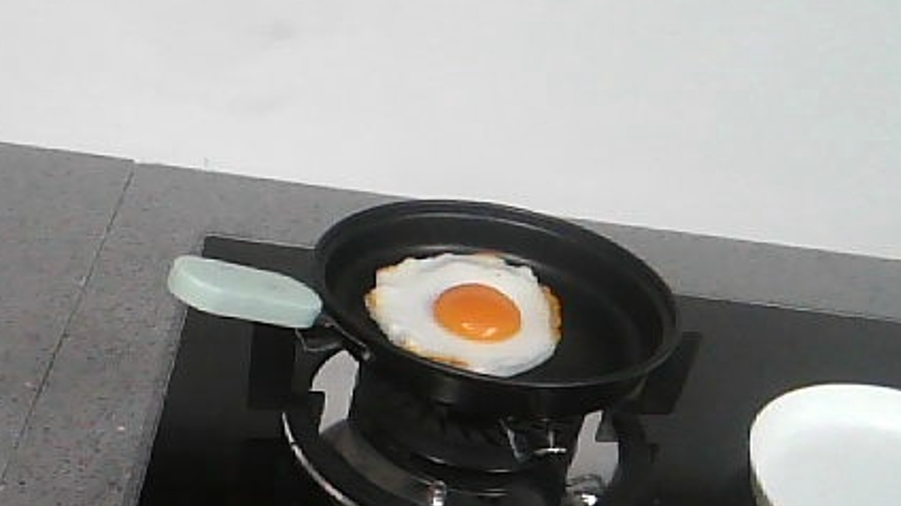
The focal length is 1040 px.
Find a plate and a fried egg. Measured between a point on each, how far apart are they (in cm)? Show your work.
Plate: pixel (868, 475), depth ~ 52.2 cm
Fried egg: pixel (474, 311), depth ~ 46.6 cm
Difference in the image plane ~ 21.8 cm
Depth difference = 52.2 - 46.6 = 5.6 cm
Distance = sqrt(difference in the image plane**2 + depth difference**2) = sqrt(21.8**2 + 5.6**2) = 22.5 cm
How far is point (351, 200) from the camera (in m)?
0.73
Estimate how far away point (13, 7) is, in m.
0.67
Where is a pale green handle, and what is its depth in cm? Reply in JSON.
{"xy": [215, 285], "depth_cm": 38.2}
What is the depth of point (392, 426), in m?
0.47
